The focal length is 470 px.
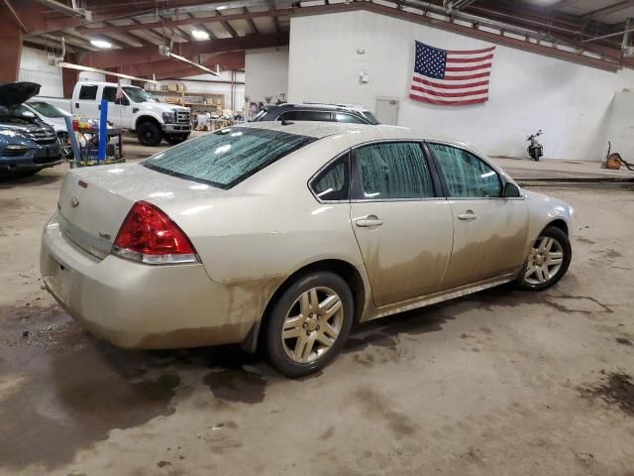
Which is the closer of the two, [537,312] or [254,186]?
[254,186]

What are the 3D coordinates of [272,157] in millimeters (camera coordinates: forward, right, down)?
(2697, -254, -465)

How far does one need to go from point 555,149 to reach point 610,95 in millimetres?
2973

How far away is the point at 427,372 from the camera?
2.83m

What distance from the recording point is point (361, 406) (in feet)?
8.04

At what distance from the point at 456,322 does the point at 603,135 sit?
63.7ft

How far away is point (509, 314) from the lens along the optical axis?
3756 mm

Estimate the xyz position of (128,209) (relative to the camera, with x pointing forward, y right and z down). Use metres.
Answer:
(2.21, -0.89, -0.13)

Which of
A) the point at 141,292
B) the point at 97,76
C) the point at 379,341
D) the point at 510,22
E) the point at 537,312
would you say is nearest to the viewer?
the point at 141,292

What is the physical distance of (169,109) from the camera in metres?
15.1

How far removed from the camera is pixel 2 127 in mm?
7371

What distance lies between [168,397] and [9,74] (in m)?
14.4

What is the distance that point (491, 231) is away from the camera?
343 centimetres

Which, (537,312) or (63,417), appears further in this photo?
(537,312)

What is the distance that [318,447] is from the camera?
6.97 feet

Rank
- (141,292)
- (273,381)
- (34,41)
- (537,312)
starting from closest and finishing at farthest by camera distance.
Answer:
(141,292), (273,381), (537,312), (34,41)

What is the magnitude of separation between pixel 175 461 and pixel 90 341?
4.24ft

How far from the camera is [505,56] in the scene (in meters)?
17.4

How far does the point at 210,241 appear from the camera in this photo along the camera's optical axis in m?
2.18

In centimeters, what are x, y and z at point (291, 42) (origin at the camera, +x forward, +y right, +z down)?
(1666, -90, -696)

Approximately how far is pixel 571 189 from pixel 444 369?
32.7ft

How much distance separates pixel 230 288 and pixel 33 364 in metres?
1.33

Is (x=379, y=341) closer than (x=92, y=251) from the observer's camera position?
No
